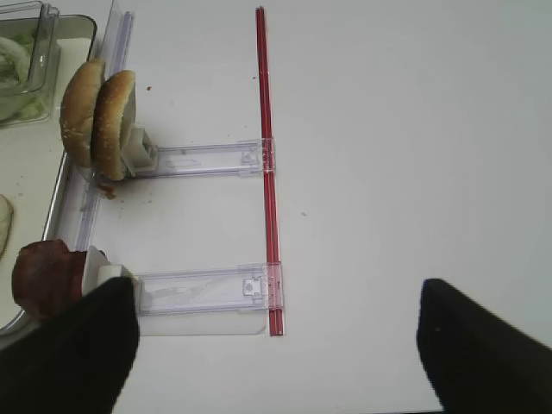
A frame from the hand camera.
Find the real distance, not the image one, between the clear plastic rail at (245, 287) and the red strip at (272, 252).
Straight line: 3.8 centimeters.

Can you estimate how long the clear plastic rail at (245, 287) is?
Maybe 10.7 centimeters.

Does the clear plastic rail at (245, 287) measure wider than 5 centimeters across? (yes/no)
No.

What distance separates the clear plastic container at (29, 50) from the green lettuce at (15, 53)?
Close to 1.9 centimeters.

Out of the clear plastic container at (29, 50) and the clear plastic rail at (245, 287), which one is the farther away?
The clear plastic container, it's more distant.

